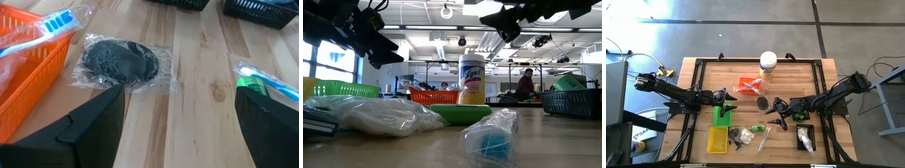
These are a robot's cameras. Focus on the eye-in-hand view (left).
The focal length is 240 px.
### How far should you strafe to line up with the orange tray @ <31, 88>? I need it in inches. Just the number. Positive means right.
-4.8

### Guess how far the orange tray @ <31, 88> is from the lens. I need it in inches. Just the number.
8.2

